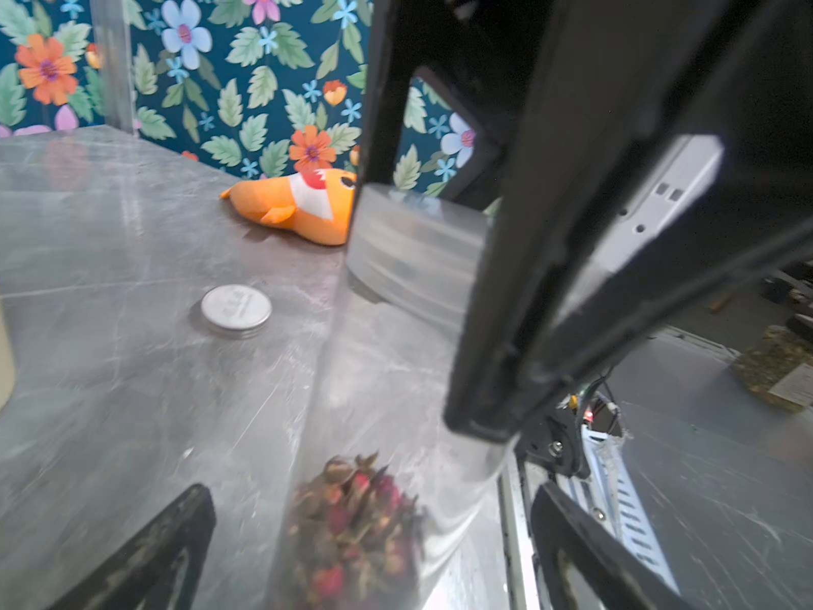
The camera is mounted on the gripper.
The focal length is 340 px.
To get the tool pointing straight at the narrow jar at 383,370, which way do I go and by how much?

Approximately 0.1cm right and 4.4cm up.

